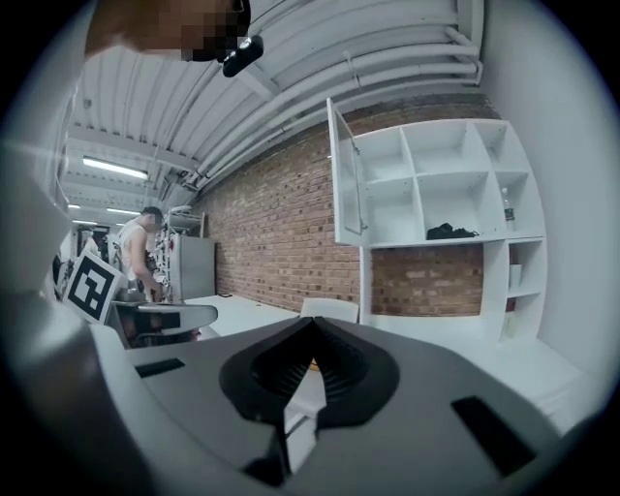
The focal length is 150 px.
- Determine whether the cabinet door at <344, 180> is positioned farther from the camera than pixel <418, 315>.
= No
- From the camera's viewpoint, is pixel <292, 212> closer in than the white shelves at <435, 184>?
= No
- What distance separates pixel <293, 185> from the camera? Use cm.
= 134
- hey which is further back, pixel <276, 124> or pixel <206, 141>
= pixel <206, 141>
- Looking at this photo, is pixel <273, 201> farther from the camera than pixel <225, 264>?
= No
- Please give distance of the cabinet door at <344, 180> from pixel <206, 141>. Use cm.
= 244
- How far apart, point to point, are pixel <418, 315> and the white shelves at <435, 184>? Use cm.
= 80
